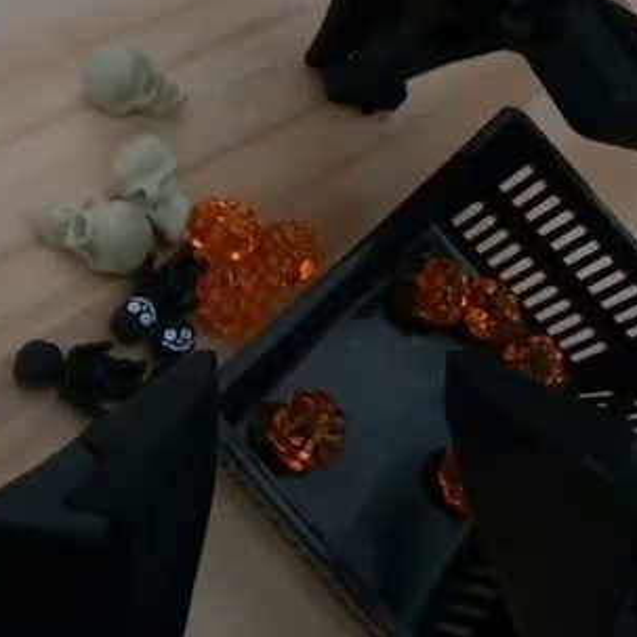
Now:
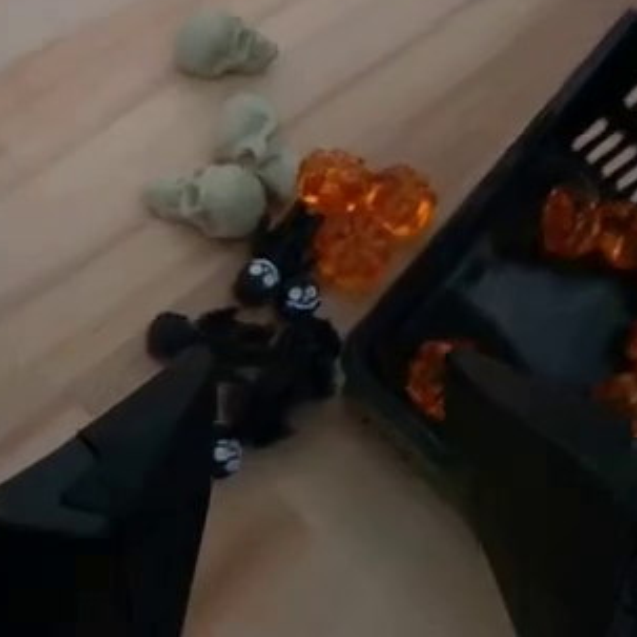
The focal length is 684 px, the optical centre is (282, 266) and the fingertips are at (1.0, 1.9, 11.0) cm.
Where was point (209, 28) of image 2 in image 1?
[120, 66]
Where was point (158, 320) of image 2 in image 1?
[28, 347]
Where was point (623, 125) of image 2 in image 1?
[495, 210]
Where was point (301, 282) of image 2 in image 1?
[177, 324]
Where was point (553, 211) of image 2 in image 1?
[427, 281]
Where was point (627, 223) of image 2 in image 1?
[493, 300]
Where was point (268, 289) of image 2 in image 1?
[144, 327]
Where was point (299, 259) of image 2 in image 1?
[179, 301]
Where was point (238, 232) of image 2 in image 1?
[122, 268]
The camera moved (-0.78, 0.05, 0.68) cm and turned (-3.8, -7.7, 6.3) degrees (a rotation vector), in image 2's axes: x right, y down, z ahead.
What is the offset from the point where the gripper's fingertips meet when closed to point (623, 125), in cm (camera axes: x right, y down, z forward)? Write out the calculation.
Match in image 1: (495, 210)
Lens distortion: small, but there's too little parallax to triangulate reliably
Depth ≈ 22.9 cm
Right of the camera = (x - centre x) · depth / focal length = (623 - 282) · 22.9 / 684 = 11.4 cm
Down from the camera = (y - centre y) · depth / focal length = (125 - 266) · 22.9 / 684 = -4.7 cm
From the fingertips = (right, down, depth) - fingertips = (11.4, -4.7, 22.9) - (1.0, 1.9, 11.0) = (10.4, -6.6, 11.9) cm
Between the fingers? no
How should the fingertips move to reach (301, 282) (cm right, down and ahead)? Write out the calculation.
Match in image 1: (177, 324)
Lens distortion: small
Corrected for the turn = (177, 324) rotated by (3.8, 7.7, -6.3) degrees = (274, 284)
Disparity in x = 274 - 301 = -27 px
Pixels from centre = 274 - 282 = -8 px
Depth = (focal length · move right - pixels from centre · move ahead) / disparity = (684 · (-0.78) - (-8) · 0.68) / (-27) = (-533.52 - (-5.44)) / (-27) = -528.08 / (-27) = 19.6 cm
Right of the camera = (x - centre x) · depth / focal length = (301 - 282) · 19.6 / 684 = 0.5 cm
Down from the camera = (y - centre y) · depth / focal length = (282 - 266) · 19.6 / 684 = 0.5 cm
From the fingertips = (right, down, depth) - fingertips = (0.5, 0.5, 19.6) - (1.0, 1.9, 11.0) = (-0.5, -1.4, 8.6) cm
Between the fingers? no
